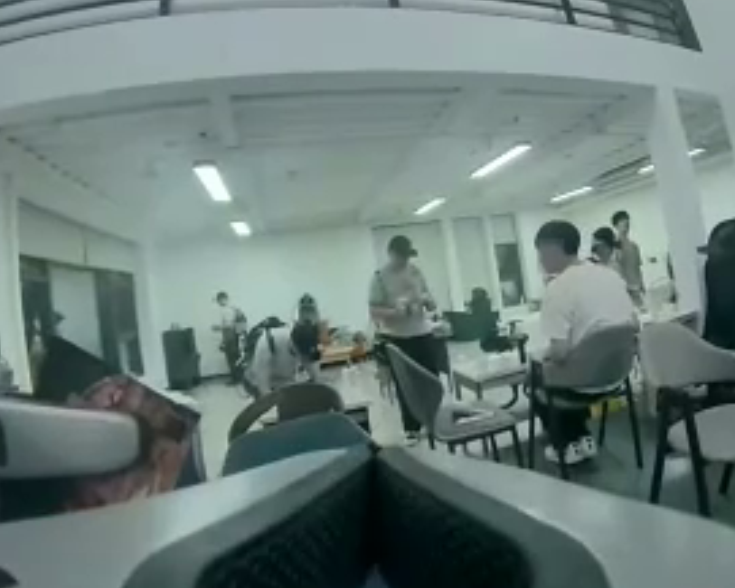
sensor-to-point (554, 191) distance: 673 cm
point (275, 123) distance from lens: 340 cm
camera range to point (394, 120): 372 cm
